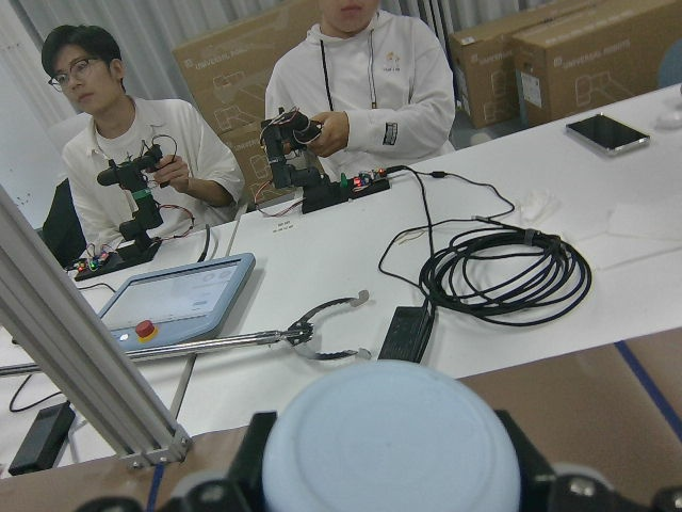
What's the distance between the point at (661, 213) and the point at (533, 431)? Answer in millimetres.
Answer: That's roughly 464 millimetres.
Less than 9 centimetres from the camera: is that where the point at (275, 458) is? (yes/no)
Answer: no
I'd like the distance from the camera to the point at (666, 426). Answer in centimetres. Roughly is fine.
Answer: The point at (666, 426) sits about 39 centimetres away.
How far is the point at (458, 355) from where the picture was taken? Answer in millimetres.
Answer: About 620 millimetres from the camera.
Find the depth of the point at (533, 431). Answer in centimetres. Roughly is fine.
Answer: 43 centimetres.
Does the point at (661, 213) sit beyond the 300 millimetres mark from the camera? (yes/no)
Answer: yes
